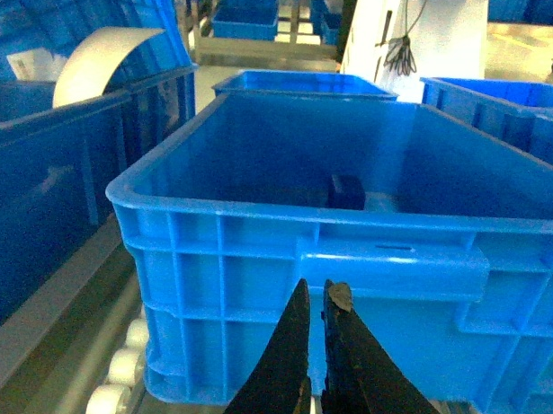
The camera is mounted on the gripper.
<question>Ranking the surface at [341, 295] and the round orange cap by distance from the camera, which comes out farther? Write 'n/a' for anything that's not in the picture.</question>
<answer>n/a</answer>
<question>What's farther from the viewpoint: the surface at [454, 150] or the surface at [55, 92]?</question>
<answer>The surface at [55, 92].</answer>
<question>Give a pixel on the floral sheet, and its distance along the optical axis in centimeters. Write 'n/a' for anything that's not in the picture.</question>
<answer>n/a</answer>
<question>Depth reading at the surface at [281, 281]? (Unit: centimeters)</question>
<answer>21.2 cm.</answer>
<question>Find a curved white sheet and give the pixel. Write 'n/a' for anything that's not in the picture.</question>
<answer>[93, 61]</answer>
